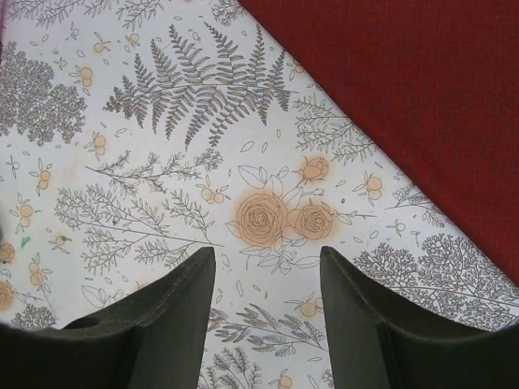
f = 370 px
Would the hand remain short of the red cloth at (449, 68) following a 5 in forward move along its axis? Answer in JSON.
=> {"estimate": true}
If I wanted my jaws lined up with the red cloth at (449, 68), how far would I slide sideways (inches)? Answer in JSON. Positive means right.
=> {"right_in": 5.0}
